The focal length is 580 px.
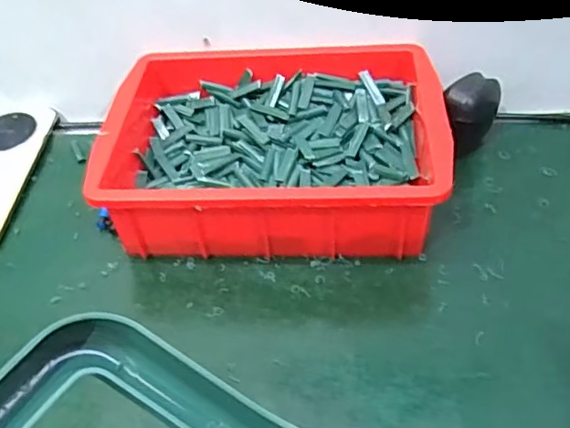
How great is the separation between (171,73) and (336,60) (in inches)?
5.67

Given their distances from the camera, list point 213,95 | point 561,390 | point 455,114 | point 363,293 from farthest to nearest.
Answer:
point 213,95, point 455,114, point 363,293, point 561,390

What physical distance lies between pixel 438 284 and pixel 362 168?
108mm

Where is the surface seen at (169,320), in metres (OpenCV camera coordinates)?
(-0.080, 0.073, 0.394)

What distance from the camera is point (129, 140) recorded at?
484mm

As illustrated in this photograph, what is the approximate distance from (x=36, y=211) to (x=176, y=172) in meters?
0.123

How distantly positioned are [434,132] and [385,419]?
190 millimetres

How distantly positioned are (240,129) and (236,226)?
11.4 cm

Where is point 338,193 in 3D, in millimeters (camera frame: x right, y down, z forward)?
(34, -13, 371)

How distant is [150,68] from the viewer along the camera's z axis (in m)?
0.495

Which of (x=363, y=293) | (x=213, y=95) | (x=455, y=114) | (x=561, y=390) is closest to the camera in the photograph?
(x=561, y=390)

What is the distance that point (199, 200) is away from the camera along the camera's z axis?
0.377 meters

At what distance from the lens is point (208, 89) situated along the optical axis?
1.665 ft

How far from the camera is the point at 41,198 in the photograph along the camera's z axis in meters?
0.484

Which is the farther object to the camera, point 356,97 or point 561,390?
point 356,97

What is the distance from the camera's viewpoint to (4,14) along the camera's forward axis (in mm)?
499

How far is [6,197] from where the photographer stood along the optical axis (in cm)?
48.0

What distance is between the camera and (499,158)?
1.587ft

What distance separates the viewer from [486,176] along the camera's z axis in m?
0.469

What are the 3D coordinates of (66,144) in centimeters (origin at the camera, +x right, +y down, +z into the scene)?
(-20.6, -6.5, 53.5)

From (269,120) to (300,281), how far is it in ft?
0.483

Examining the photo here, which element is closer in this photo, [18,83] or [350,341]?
[350,341]
